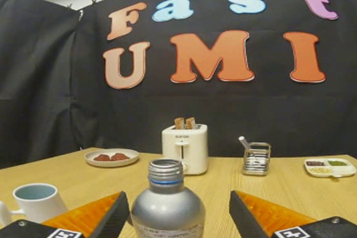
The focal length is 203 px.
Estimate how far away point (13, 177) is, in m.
0.447
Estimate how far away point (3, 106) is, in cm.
64.1
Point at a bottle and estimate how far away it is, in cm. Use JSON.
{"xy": [168, 216], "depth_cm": 14.6}
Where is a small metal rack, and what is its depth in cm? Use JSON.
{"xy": [256, 159], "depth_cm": 52.2}
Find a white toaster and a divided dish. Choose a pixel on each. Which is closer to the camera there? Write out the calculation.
White toaster: at (184, 148), depth ≈ 54.5 cm
Divided dish: at (329, 167), depth ≈ 44.5 cm
Compare the depths: 44.5 < 54.5
Answer: divided dish
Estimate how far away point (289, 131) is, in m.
0.716
